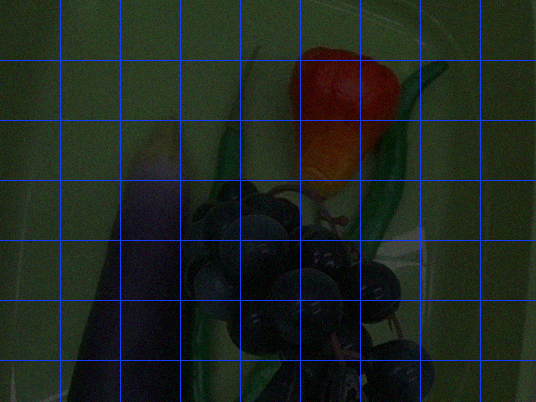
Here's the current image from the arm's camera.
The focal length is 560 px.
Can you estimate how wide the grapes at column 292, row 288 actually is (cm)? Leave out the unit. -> 1.8
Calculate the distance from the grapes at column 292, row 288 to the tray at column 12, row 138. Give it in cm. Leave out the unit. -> 23.3
